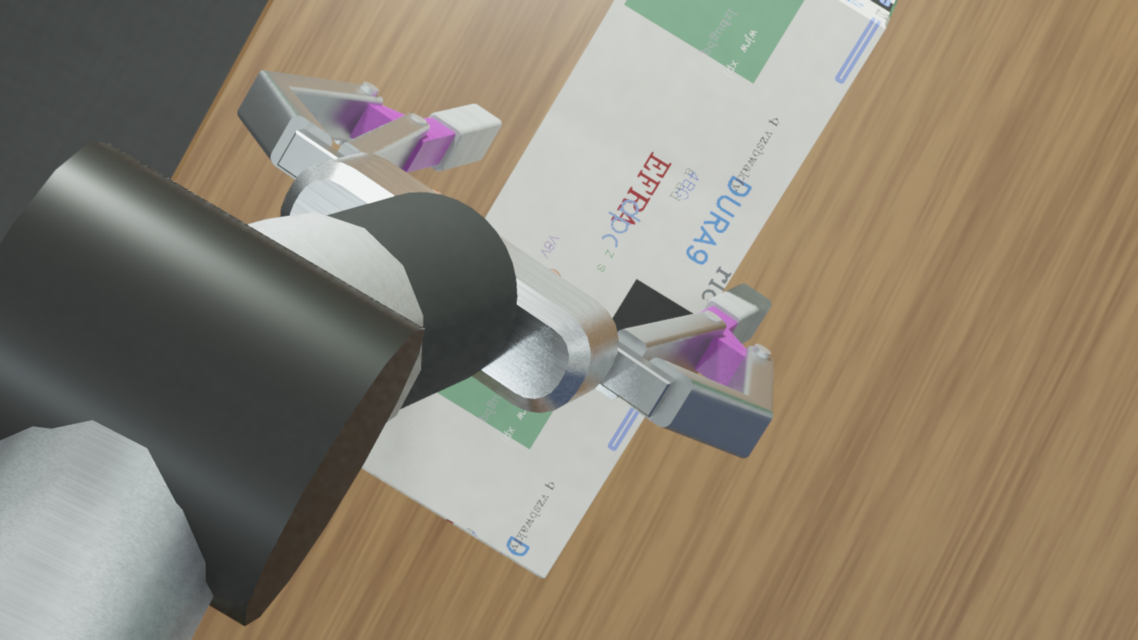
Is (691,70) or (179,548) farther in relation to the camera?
(691,70)

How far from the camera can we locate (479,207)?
1.23m

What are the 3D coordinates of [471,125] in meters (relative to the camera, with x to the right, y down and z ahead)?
(-0.026, -0.051, 0.914)

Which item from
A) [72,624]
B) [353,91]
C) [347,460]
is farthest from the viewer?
[353,91]

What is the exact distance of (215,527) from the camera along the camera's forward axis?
626mm

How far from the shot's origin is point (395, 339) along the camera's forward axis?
2.094ft

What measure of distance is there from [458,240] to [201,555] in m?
0.15

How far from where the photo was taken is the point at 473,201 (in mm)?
1233

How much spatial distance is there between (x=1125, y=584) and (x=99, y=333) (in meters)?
0.66

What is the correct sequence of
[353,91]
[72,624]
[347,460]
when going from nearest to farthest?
1. [72,624]
2. [347,460]
3. [353,91]

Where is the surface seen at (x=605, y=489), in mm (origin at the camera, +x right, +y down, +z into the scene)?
(13, 59, 1216)

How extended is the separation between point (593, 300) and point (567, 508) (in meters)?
0.13

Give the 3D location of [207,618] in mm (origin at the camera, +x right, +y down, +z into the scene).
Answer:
(-125, 103, 1207)

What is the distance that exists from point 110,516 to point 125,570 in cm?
1.0

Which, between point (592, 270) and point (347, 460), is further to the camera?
point (592, 270)

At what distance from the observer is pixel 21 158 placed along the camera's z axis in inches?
79.28

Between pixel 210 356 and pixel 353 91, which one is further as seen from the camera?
pixel 353 91

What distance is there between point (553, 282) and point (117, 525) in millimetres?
202

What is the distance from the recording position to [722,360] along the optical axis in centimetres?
86.6

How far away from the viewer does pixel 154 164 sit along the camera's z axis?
79.29 inches

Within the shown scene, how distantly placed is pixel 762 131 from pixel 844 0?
0.04m

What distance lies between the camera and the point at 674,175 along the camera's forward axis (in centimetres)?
89.9

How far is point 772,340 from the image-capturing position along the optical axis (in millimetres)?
1226
